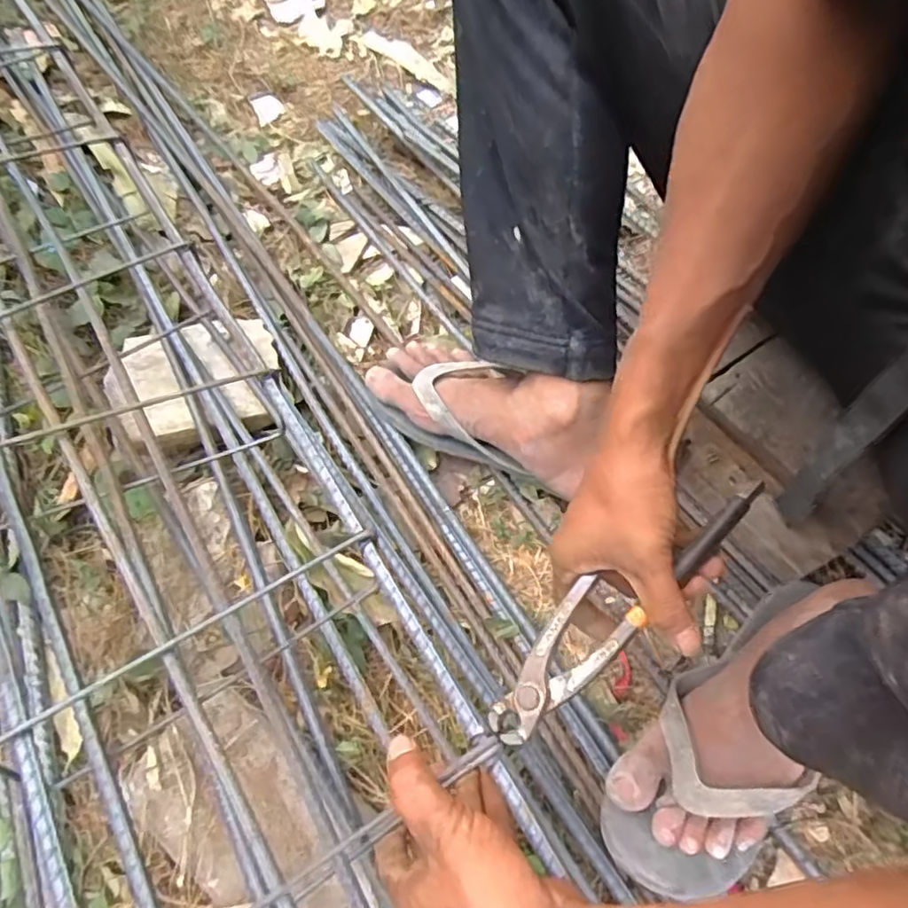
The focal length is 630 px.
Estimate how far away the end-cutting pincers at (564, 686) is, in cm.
38.3
